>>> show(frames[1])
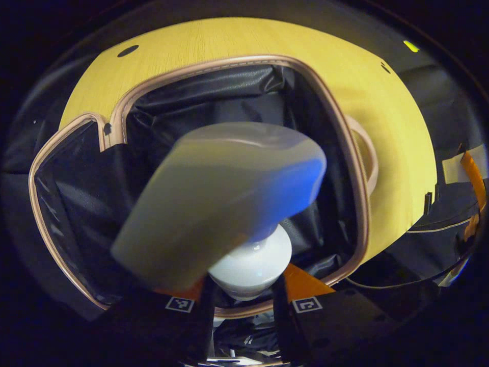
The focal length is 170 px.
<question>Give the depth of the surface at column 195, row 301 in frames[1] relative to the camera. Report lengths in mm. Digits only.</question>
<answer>71</answer>
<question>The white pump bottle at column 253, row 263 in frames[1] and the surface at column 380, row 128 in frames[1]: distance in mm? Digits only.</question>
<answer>389</answer>
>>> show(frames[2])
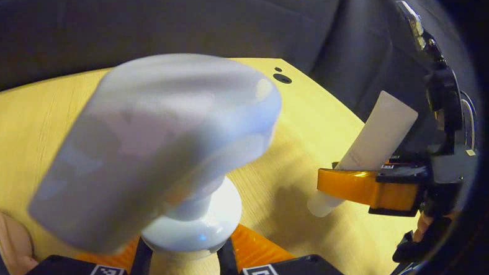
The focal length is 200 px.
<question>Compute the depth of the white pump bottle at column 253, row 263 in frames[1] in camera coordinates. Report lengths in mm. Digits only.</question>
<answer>92</answer>
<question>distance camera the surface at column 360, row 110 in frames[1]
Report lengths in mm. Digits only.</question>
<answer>244</answer>
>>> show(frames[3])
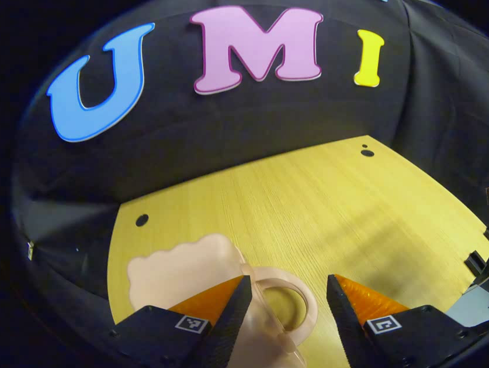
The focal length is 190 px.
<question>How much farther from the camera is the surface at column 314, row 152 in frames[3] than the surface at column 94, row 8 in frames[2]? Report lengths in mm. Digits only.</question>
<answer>458</answer>
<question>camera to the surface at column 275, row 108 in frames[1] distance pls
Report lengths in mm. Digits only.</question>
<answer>211</answer>
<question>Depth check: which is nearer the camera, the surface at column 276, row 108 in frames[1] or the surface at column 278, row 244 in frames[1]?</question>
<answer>surface at column 278, row 244 in frames[1]</answer>
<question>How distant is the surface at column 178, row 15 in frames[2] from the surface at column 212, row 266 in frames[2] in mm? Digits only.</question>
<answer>489</answer>
